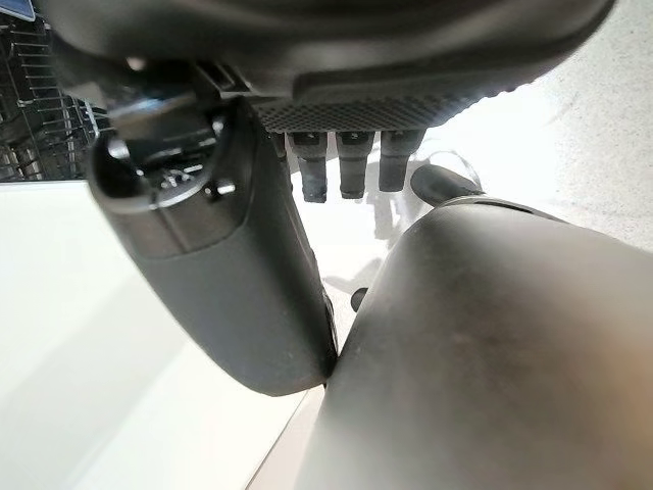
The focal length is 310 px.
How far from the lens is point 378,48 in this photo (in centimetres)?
4.4

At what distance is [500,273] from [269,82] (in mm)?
70

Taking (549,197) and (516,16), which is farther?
(549,197)

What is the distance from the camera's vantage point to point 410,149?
13.5 centimetres

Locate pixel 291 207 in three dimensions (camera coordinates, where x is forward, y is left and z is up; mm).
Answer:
(64, 7, 10)

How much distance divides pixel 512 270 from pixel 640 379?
35mm

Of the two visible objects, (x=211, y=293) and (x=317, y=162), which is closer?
(x=211, y=293)

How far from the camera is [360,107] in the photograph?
63 millimetres

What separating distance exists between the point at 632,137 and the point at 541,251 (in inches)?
25.57

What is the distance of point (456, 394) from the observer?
0.059 meters

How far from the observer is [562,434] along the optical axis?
0.048 metres

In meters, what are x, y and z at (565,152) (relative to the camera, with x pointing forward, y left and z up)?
(0.538, -0.418, 0.179)

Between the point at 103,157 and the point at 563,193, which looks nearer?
the point at 103,157

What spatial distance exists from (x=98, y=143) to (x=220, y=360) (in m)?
0.049

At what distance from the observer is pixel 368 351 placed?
0.078 meters

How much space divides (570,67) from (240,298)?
701 mm

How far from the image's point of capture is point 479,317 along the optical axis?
7.2 cm

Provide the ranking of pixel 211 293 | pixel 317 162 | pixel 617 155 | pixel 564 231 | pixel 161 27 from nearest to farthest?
pixel 161 27
pixel 211 293
pixel 564 231
pixel 317 162
pixel 617 155

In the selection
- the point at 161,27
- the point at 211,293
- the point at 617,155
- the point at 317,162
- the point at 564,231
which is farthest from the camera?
the point at 617,155

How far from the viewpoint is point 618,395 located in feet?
0.159

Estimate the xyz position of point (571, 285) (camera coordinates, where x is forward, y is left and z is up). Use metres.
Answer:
(0.072, -0.058, -0.007)

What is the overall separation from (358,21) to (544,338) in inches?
2.59

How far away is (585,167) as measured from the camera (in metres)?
0.535
